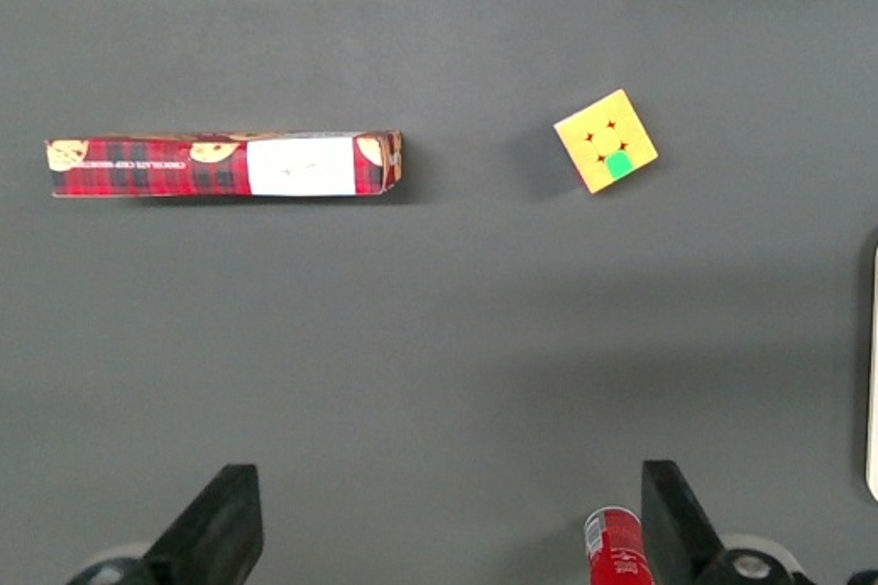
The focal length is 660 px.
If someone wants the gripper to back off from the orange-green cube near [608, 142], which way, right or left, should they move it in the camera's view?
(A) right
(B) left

(B)

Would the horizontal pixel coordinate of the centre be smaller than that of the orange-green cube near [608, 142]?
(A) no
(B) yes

(B)

